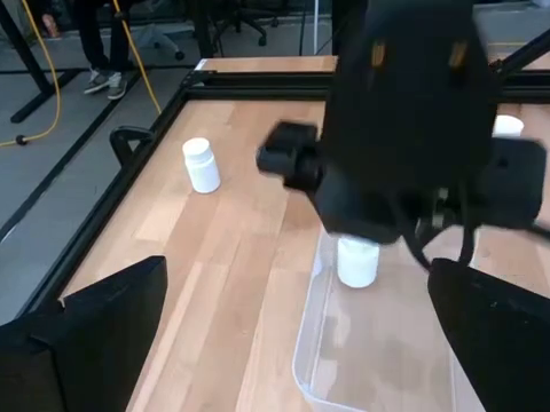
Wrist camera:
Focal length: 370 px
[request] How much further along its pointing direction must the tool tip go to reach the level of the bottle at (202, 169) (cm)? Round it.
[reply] The bottle at (202, 169) is 40 cm ahead.
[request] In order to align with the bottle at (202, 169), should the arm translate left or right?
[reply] left
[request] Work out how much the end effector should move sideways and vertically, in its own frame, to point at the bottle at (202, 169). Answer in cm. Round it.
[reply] Shift 8 cm to the left and 7 cm down.
